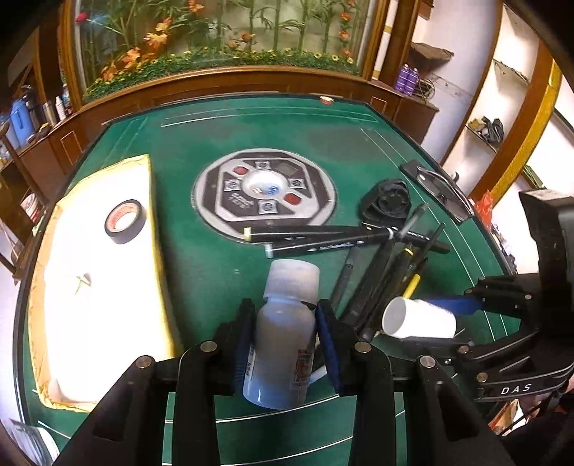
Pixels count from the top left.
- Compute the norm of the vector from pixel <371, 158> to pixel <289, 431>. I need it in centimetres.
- roughly 43.3 centimetres
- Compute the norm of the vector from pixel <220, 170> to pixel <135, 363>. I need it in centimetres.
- roughly 29.1 centimetres
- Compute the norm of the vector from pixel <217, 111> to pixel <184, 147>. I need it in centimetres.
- roughly 17.5 centimetres
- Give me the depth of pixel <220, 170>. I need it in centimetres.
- roughly 30.3 centimetres
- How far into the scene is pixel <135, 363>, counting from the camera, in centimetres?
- roughly 6.2 centimetres
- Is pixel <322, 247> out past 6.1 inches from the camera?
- yep
